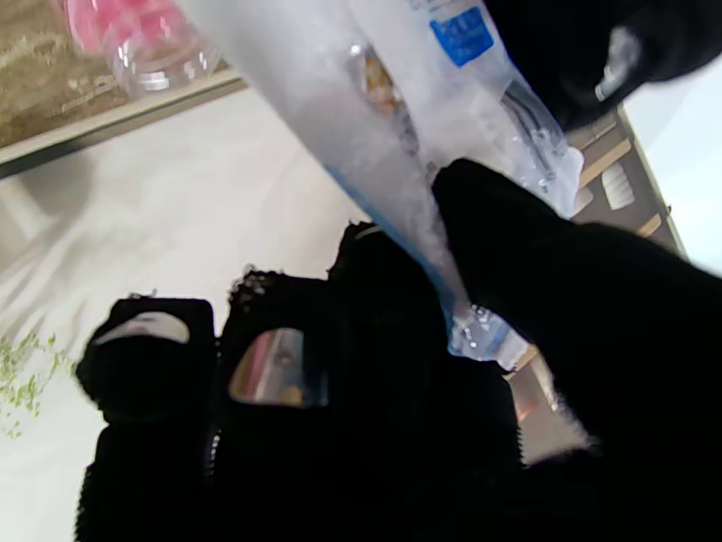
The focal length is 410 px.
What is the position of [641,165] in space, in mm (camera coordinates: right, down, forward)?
(651, -243, 933)

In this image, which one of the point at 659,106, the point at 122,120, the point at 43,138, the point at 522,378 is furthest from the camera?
the point at 659,106

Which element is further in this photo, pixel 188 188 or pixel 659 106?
pixel 659 106

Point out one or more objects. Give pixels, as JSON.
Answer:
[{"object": "seasoning packet", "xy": [383, 97]}, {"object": "bottle", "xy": [134, 38]}]

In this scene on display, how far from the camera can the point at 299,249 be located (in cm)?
64.3

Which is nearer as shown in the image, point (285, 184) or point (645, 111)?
point (285, 184)

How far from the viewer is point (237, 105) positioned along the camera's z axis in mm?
623

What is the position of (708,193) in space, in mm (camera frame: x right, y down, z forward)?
(763, -169, 878)

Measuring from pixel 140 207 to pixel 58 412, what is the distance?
277 millimetres

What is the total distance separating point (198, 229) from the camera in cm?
58.9

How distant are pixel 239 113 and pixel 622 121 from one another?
840 mm

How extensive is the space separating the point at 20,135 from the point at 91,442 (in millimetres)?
371

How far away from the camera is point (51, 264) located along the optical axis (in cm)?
51.5

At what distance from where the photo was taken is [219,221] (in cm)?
60.1

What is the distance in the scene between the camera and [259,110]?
2.090ft

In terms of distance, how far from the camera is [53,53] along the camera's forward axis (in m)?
0.334

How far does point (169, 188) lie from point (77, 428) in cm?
33.0

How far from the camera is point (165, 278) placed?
1.865ft
